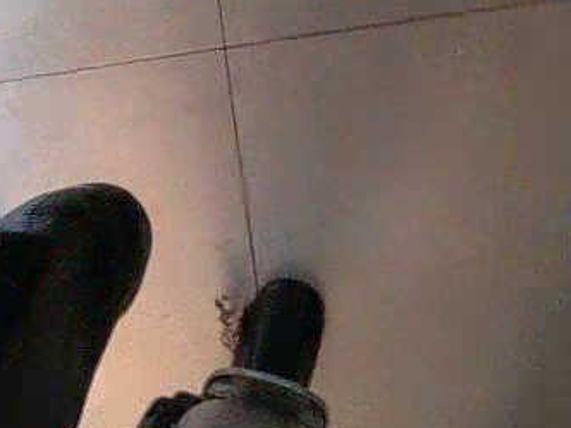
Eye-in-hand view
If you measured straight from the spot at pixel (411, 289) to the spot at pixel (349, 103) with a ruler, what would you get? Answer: 17.4 cm
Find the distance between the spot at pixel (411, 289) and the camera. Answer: 62.4 cm
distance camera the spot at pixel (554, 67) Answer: 62.0 cm
